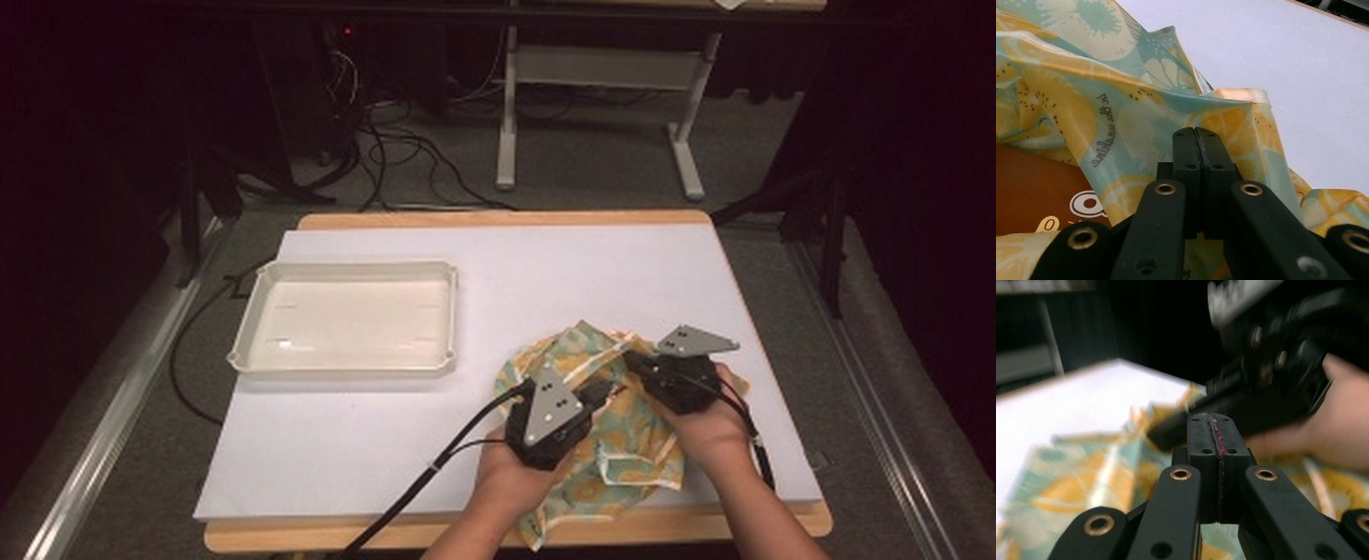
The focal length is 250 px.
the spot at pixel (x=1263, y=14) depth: 31 centimeters.
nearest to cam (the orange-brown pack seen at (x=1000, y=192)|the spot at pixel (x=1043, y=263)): The spot at pixel (x=1043, y=263).
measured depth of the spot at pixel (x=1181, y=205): 6 centimeters.
